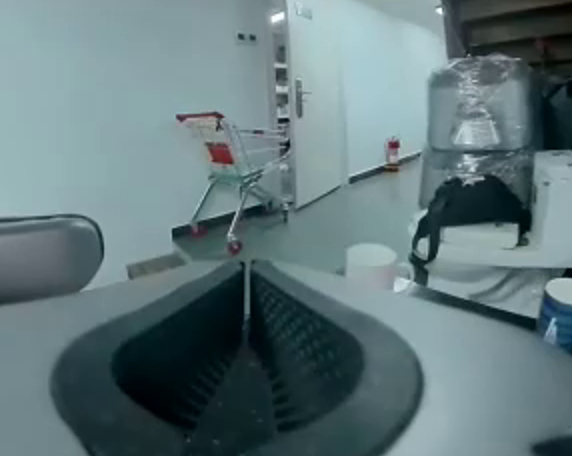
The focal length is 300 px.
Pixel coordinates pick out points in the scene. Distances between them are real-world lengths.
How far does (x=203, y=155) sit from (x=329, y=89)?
1463 millimetres

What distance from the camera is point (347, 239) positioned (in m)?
2.176

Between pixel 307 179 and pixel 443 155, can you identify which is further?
pixel 307 179

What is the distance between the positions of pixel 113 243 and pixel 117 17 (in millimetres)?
1475

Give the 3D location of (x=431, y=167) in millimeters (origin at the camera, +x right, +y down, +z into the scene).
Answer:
(721, -263, 1430)

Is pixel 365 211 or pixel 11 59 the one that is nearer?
pixel 11 59

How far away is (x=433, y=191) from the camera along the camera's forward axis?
1455 mm

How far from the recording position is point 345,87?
294.9 cm

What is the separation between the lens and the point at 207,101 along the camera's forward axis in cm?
197.2

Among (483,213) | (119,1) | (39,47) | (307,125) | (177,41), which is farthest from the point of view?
(307,125)

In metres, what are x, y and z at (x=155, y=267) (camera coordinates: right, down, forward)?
(-0.853, 0.294, 1.979)

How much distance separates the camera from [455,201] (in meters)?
1.057

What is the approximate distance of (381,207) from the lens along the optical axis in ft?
8.805

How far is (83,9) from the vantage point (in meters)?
1.217

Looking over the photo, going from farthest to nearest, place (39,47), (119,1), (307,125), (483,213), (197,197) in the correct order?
(307,125), (197,197), (119,1), (39,47), (483,213)

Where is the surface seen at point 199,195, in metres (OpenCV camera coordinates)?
(-0.630, -0.220, 2.159)

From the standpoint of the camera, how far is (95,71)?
141.2 centimetres

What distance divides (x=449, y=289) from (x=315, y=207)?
1.677 metres

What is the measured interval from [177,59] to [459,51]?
6.986 ft

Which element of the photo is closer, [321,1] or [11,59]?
[11,59]

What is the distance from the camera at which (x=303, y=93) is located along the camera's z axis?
2394 mm

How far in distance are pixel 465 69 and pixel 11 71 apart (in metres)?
2.372

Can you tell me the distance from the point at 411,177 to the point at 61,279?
3.784m
